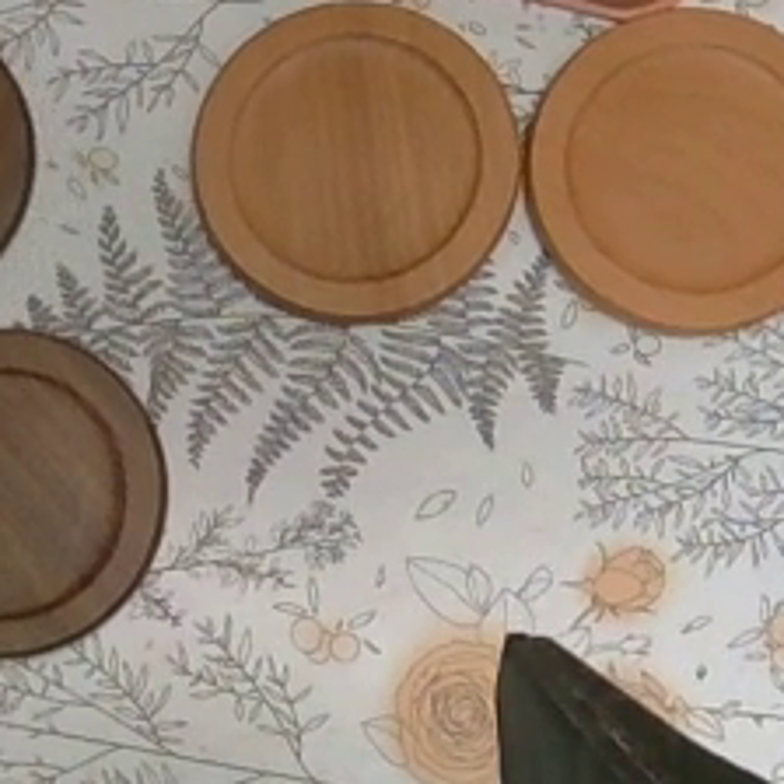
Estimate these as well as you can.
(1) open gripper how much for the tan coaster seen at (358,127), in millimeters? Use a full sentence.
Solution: The tan coaster seen at (358,127) has a width of 87 millimeters.
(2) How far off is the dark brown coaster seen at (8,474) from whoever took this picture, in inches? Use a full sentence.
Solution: Seen from the camera, the dark brown coaster seen at (8,474) lies at a depth of 14.8 inches.
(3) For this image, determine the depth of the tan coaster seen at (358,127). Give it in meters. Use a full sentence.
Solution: The camera is separated from the tan coaster seen at (358,127) by 0.380 meters.
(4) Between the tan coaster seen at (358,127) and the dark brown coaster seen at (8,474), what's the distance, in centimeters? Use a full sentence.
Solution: The tan coaster seen at (358,127) and the dark brown coaster seen at (8,474) sit about 13.5 centimeters from each other.
